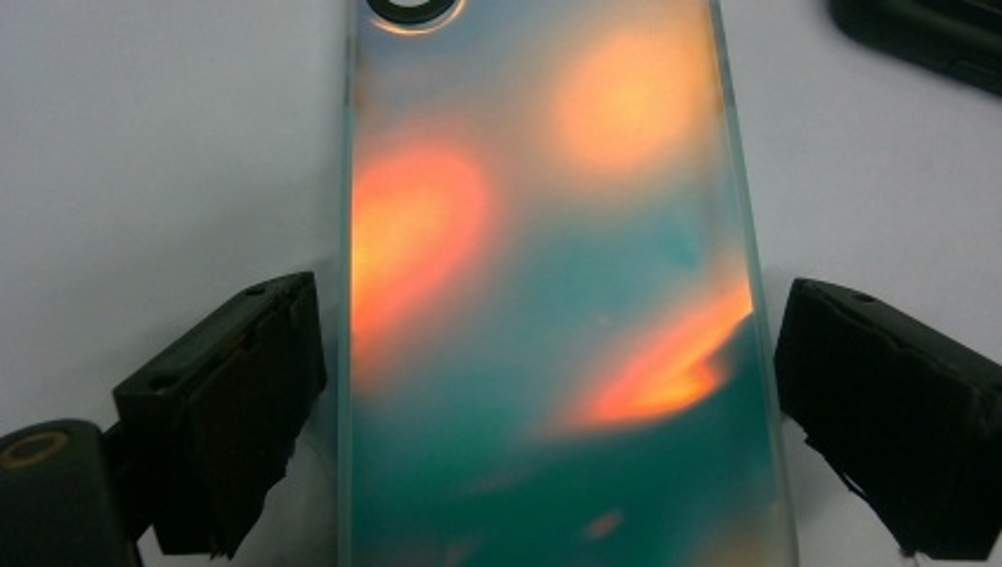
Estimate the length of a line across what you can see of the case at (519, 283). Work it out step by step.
Actual size ≈ 7.9 cm
Opposite edges: (341, 283), (759, 283)
Size in pixels = 759 − 341 = 418 px
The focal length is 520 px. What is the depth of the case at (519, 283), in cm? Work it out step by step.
Depth = focal length × actual size ÷ size in pixels = 520 × 7.9 ÷ 418 = 9.8 cm
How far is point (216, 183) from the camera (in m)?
0.101
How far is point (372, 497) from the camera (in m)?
0.084
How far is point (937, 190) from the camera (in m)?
0.103
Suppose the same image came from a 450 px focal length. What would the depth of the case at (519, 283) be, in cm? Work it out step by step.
Depth = focal length × actual size ÷ size in pixels = 450 × 7.9 ÷ 418 = 8.5 cm
